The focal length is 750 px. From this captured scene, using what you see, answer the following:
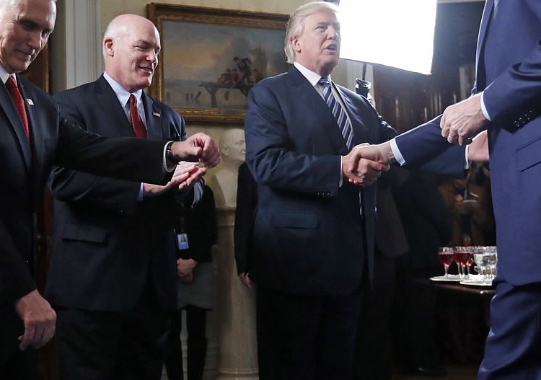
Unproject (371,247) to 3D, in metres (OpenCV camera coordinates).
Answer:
(0.36, 0.20, 2.62)

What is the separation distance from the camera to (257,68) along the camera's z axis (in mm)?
5174

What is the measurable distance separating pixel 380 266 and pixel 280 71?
1.62 meters

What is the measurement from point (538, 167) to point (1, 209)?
3.84 ft

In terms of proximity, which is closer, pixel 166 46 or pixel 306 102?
pixel 306 102

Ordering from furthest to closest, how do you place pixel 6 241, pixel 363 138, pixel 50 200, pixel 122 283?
pixel 50 200 > pixel 363 138 > pixel 122 283 > pixel 6 241

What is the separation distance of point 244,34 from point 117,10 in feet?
2.94

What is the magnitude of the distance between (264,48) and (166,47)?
71 cm

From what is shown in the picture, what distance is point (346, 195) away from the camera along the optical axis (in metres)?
2.58

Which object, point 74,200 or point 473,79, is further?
point 473,79

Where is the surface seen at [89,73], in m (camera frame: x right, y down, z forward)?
(-1.11, -0.71, 4.58)

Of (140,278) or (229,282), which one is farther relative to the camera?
(229,282)

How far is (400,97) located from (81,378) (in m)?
4.45

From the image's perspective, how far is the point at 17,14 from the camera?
178cm

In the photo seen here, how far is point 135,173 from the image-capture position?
221 cm

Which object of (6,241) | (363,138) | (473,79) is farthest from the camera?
(473,79)

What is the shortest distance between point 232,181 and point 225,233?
345mm

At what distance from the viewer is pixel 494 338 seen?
161cm

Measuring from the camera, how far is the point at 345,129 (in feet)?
8.87

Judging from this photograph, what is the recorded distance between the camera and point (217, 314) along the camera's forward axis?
479 centimetres

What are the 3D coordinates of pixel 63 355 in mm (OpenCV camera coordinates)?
(-632, 504, 2330)

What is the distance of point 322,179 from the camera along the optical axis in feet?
8.08

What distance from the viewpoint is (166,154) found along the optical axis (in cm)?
222
